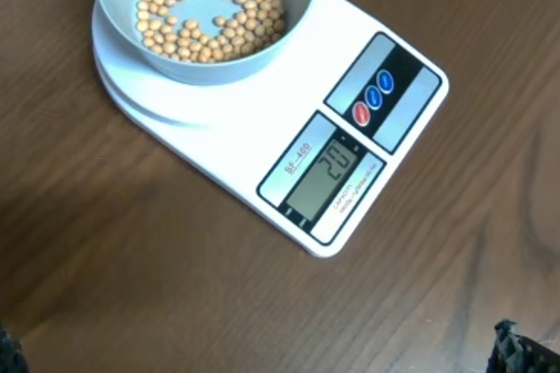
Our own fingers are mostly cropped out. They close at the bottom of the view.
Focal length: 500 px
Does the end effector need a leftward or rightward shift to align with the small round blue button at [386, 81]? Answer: Right
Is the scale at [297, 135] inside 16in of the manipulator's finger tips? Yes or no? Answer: Yes
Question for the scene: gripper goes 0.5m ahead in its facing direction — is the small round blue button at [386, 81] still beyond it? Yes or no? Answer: No
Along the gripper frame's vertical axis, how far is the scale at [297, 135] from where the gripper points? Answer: 1.4in down
